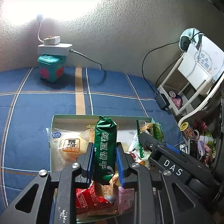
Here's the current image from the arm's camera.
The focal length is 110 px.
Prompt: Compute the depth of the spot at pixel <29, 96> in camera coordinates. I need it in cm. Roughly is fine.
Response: 24

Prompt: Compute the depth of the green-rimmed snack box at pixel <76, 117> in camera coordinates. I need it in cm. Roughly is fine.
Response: 24

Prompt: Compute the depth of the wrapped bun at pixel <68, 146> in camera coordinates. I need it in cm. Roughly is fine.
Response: 16

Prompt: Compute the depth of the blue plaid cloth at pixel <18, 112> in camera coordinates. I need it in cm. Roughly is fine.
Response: 20

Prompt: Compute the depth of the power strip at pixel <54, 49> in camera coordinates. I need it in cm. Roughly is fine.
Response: 25

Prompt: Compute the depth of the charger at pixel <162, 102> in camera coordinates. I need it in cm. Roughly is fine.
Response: 44

